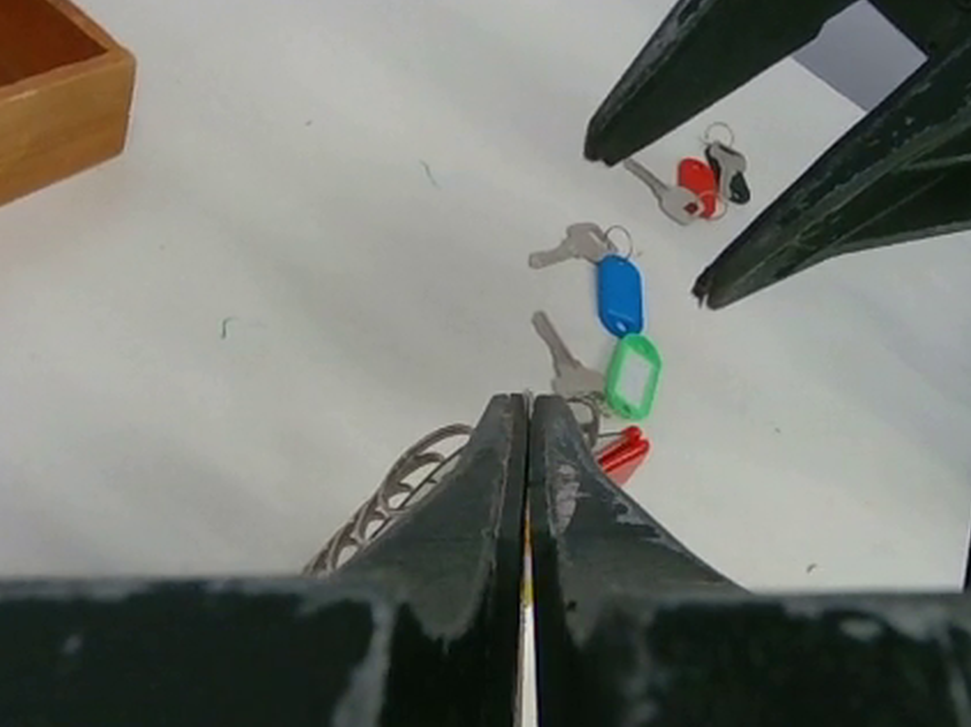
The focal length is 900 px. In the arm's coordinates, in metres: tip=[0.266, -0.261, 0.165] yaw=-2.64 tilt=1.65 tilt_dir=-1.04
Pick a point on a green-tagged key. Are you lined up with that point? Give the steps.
Green-tagged key: pixel (633, 373)
Going straight down, the gripper lands at: (329, 722)
Gap right in the picture ≈ 0.107 m
Gap up in the picture ≈ 0.156 m
Picture right, in the arm's axes = (cos(yaw), sin(yaw)) = (cos(-2.64), sin(-2.64)) = (-0.877, -0.481)
Picture up, in the arm's axes = (-sin(yaw), cos(yaw)) = (0.481, -0.877)
Move = gap right · picture right + gap up · picture up = 0.107 · (-0.877, -0.481) + 0.156 · (0.481, -0.877) = (-0.019, -0.188) m
Goal = tip + move = (0.266, -0.261) + (-0.019, -0.188) = (0.247, -0.449) m
Length of the move = √((-0.019)² + (-0.188)²) = 0.189 m
Lined up (within 0.02 m)? 0.189 ≥ 0.02, so no
